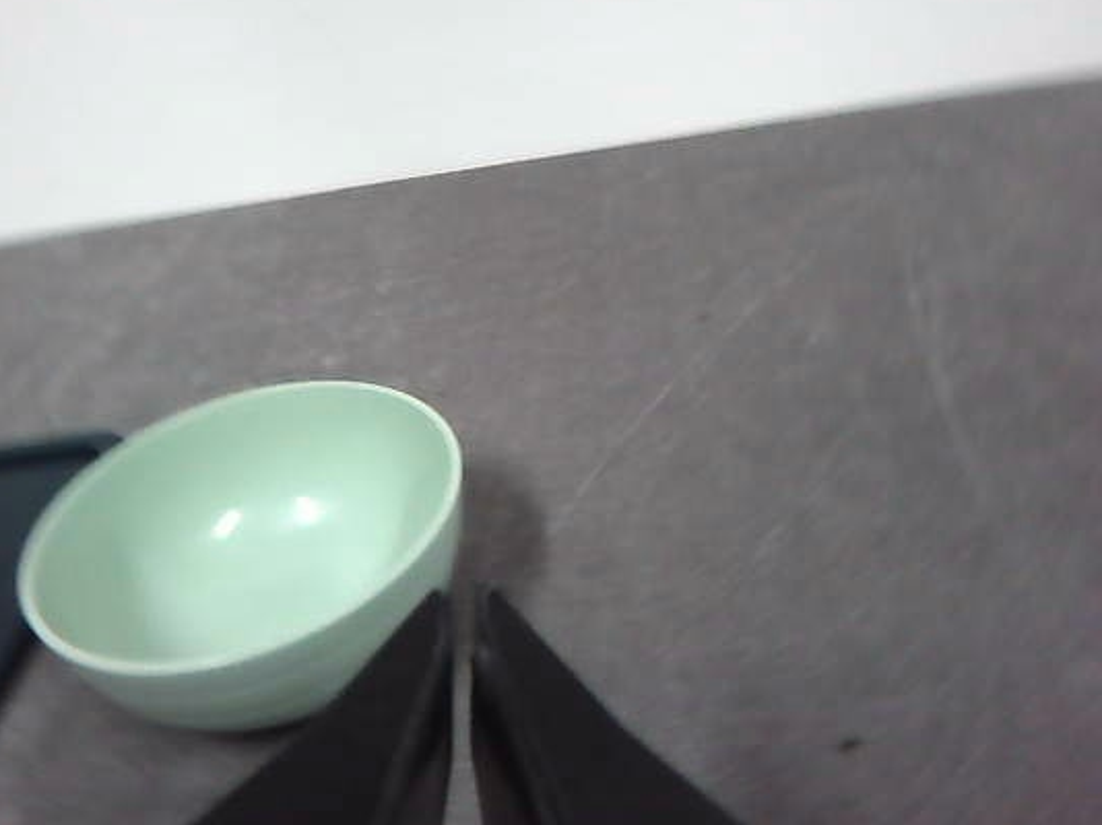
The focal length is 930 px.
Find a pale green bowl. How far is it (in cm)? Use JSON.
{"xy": [228, 564], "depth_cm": 35.1}
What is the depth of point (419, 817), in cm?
8.9
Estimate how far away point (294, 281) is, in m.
0.578
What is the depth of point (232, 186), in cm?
72.3
